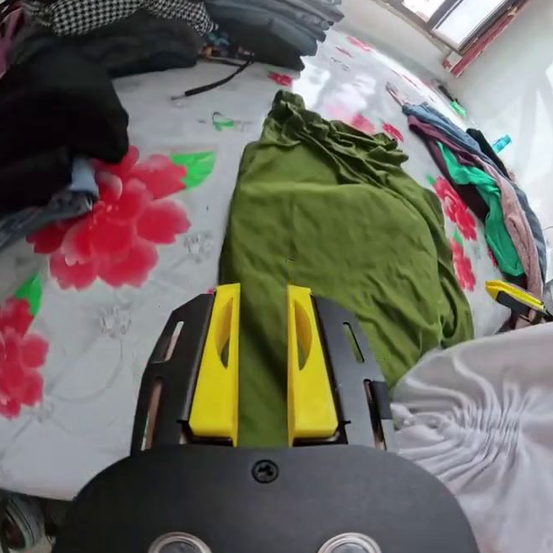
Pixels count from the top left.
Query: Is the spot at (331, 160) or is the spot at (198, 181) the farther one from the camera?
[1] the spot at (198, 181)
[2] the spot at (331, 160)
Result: 2
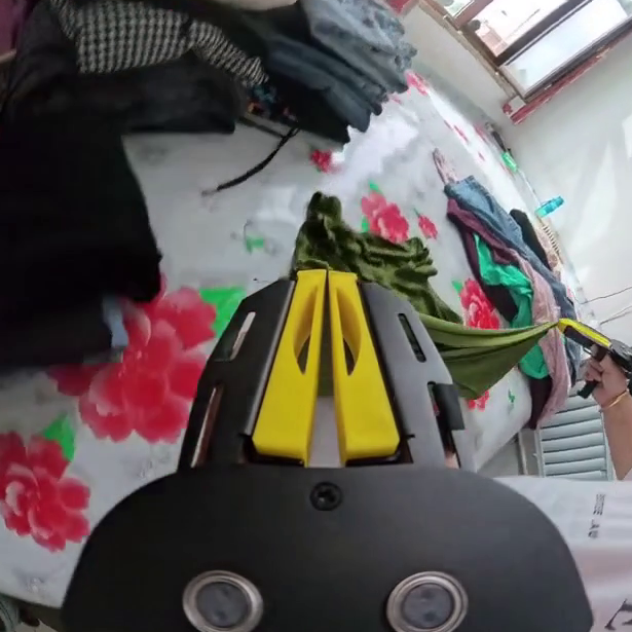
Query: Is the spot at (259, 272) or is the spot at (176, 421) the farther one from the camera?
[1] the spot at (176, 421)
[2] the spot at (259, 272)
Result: 2
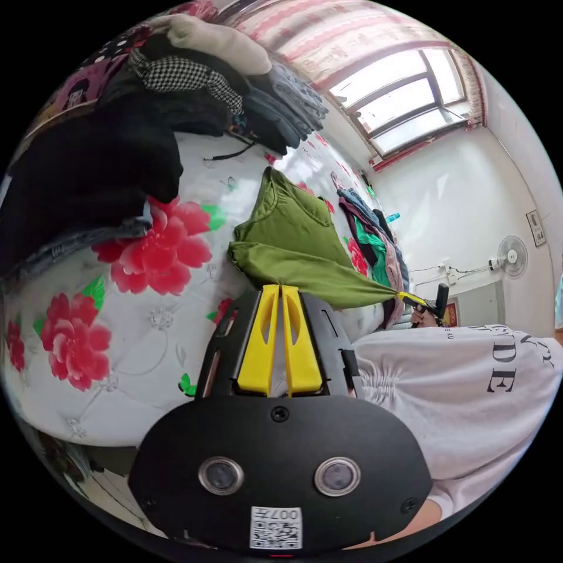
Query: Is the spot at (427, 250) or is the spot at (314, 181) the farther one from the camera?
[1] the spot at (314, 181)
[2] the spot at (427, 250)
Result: 2
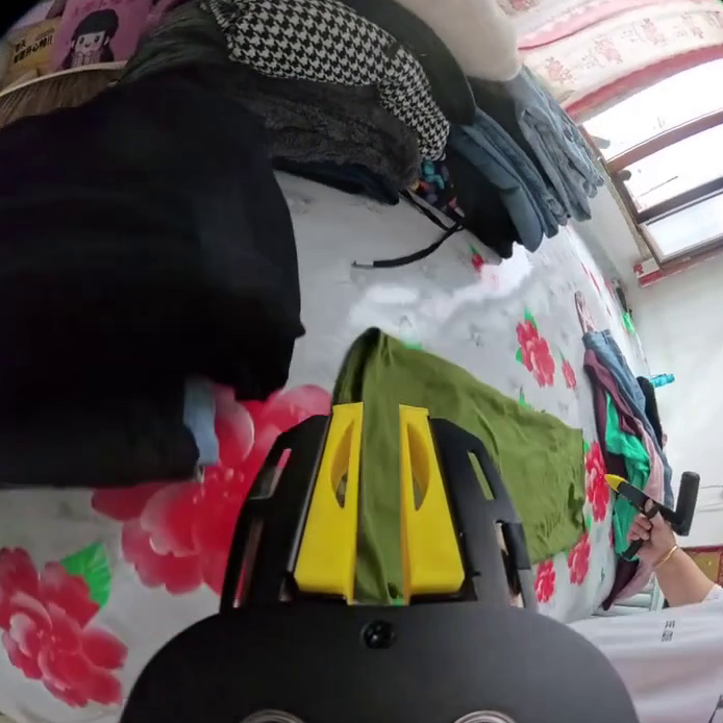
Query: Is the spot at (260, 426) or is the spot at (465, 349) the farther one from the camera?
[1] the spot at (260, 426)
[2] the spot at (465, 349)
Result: 2
